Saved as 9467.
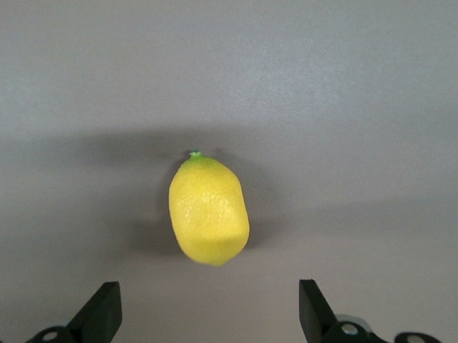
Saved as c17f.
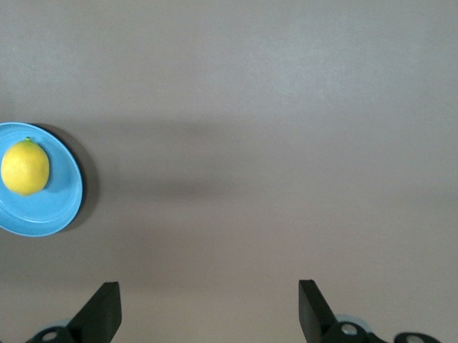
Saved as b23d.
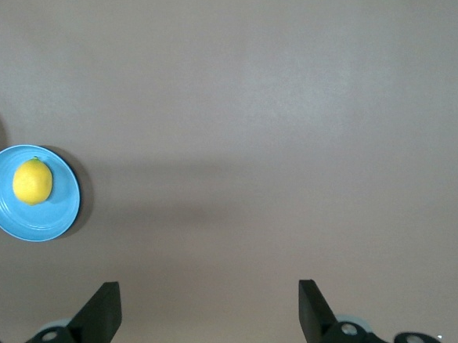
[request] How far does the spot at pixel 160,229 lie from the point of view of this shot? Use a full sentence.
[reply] In this image, the depth of the spot at pixel 160,229 is roughly 62.7 cm.
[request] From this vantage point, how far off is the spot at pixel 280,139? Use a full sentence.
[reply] Measured from the camera, the spot at pixel 280,139 is 58.6 cm away.
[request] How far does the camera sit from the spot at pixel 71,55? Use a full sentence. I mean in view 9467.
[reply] The distance from the camera to the spot at pixel 71,55 is 24.7 cm.
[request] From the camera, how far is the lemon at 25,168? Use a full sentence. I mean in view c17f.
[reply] The camera sees the lemon at 25,168 at a depth of 46.1 cm.
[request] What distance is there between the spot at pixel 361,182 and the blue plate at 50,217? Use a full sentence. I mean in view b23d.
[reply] Measured in 3D, the distance from the spot at pixel 361,182 to the blue plate at 50,217 is 63.3 cm.
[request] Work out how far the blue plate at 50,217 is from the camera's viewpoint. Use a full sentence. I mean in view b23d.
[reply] As far as I can tell, the blue plate at 50,217 is 62.1 cm from the camera.
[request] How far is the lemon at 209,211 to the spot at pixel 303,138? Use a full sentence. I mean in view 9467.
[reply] Between the lemon at 209,211 and the spot at pixel 303,138, the distance is 10.6 cm.
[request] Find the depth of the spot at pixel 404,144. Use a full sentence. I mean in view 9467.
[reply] The camera is separated from the spot at pixel 404,144 by 26.2 cm.
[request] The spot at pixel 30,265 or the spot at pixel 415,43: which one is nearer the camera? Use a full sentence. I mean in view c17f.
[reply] Of the spot at pixel 30,265 and the spot at pixel 415,43, nearest the camera position is the spot at pixel 415,43.
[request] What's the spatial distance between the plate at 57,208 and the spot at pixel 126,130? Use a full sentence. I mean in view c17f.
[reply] Measured in 3D, the distance from the plate at 57,208 to the spot at pixel 126,130 is 18.8 cm.
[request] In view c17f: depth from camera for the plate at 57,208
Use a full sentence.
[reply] The plate at 57,208 sits 52.4 cm from the camera.
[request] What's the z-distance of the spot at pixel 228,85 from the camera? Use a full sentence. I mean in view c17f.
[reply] Along the camera's viewing axis, the spot at pixel 228,85 is 47.0 cm out.
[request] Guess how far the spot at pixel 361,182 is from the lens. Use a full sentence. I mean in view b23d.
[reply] The camera depth at the spot at pixel 361,182 is 59.2 cm.
